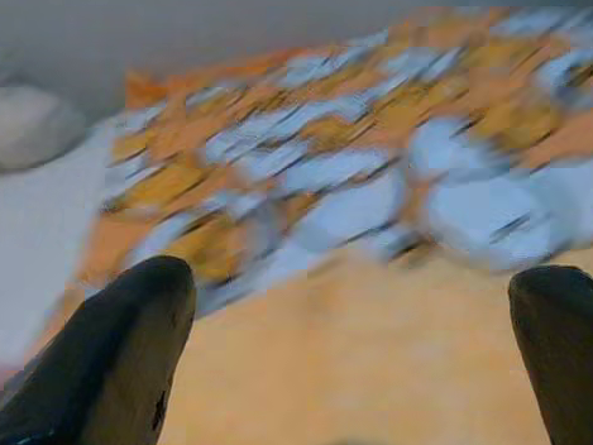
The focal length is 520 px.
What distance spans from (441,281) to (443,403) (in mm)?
168

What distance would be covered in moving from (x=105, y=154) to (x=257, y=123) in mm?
315

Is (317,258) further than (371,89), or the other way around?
(371,89)

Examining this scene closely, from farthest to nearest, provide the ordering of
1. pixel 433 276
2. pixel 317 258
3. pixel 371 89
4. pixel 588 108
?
pixel 371 89
pixel 588 108
pixel 317 258
pixel 433 276

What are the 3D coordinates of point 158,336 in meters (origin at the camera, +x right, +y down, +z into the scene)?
(-0.023, 0.019, 0.086)

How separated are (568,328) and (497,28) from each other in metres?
0.952

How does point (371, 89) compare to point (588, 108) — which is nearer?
point (588, 108)

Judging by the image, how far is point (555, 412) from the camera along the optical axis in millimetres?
87

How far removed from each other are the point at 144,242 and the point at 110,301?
52.5 cm

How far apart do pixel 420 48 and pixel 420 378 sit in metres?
0.808

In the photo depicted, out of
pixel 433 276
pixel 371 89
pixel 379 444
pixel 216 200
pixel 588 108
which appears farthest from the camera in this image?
pixel 371 89

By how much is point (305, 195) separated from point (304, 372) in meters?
0.322

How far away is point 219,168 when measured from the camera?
28.88 inches

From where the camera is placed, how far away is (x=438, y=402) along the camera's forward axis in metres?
0.233

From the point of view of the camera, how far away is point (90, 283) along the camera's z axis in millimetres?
551

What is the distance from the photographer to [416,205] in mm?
489

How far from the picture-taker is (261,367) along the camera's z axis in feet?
1.014

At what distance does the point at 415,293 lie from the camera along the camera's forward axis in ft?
0.938

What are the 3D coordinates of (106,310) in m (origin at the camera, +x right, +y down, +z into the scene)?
(-0.028, 0.013, 0.077)

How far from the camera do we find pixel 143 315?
0.259 feet

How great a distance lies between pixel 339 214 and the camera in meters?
0.524

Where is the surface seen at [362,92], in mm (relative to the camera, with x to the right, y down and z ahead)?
(107, -211, 834)

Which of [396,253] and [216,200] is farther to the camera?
[216,200]
